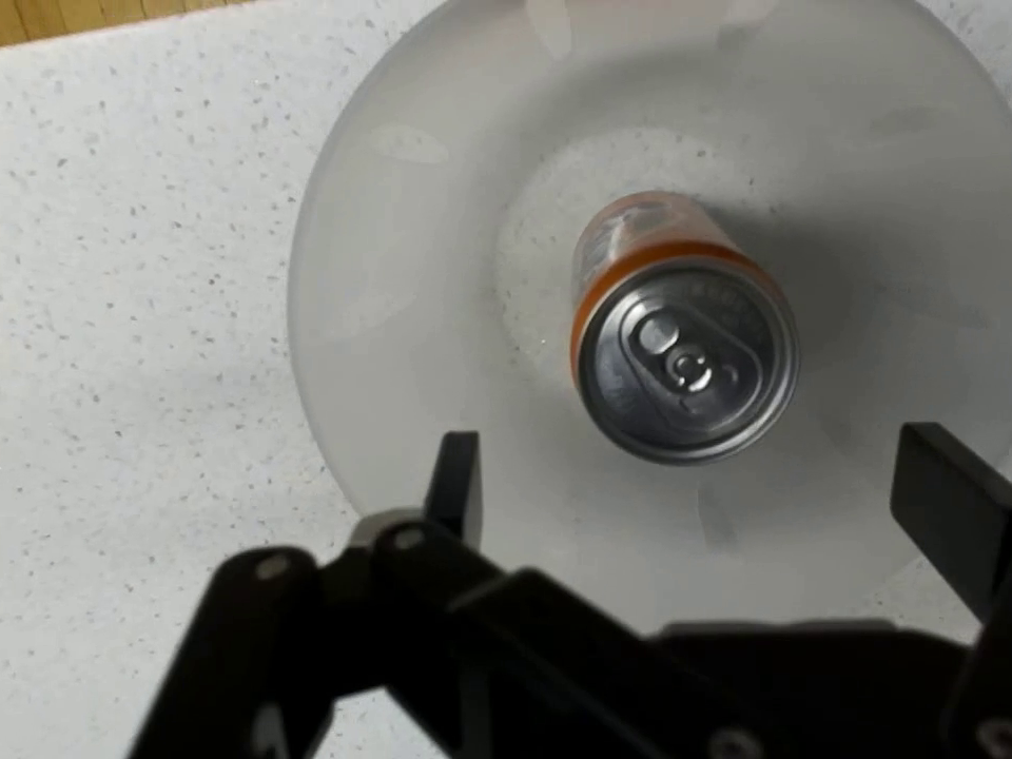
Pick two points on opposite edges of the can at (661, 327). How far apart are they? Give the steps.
Actual span ≈ 5.0 cm
Edge pixels: (572, 327), (794, 327)
Span in pixels = 794 - 572 = 222 px
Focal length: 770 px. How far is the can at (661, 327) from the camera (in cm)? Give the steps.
Depth = focal length · actual span / span in pixels = 770 · 5.0 / 222 = 17.3 cm
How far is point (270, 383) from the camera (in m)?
0.31
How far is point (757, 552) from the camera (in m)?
0.30
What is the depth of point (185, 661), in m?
0.09
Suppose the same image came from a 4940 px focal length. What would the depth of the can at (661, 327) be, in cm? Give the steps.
Depth = focal length · actual span / span in pixels = 4940 · 5.0 / 222 = 111.3 cm
